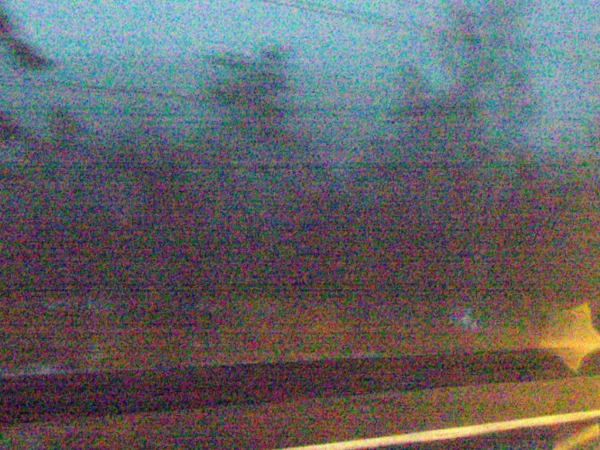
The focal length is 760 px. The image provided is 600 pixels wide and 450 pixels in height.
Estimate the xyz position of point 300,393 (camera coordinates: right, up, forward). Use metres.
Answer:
(-0.01, -1.29, 6.03)

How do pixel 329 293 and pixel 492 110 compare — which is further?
pixel 492 110

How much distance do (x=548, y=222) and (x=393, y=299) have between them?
46.2ft

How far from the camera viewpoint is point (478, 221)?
120 feet

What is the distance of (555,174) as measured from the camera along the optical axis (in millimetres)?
35183

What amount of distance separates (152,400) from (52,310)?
15.2 metres

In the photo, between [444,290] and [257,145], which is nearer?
[257,145]

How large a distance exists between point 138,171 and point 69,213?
1017 inches

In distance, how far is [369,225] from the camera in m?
31.8

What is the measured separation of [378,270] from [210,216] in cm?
1744

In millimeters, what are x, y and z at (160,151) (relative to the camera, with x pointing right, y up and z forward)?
(-5539, 2773, 30038)

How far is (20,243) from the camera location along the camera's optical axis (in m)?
49.7

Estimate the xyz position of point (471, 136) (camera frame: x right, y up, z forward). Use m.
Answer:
(8.05, 3.96, 36.88)

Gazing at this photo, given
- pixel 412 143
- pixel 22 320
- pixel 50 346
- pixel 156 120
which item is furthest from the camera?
pixel 412 143

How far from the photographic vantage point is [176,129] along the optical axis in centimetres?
2958

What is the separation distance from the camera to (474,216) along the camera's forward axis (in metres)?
36.6

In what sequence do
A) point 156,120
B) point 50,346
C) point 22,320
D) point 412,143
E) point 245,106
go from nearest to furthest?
1. point 22,320
2. point 50,346
3. point 245,106
4. point 156,120
5. point 412,143

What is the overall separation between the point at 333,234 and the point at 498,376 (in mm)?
21109

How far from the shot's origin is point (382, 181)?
1999 inches

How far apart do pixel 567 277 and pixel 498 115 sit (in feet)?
32.1

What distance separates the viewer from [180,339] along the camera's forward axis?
2170cm

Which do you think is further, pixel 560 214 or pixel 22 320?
pixel 560 214

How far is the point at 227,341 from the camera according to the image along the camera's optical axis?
20834 mm
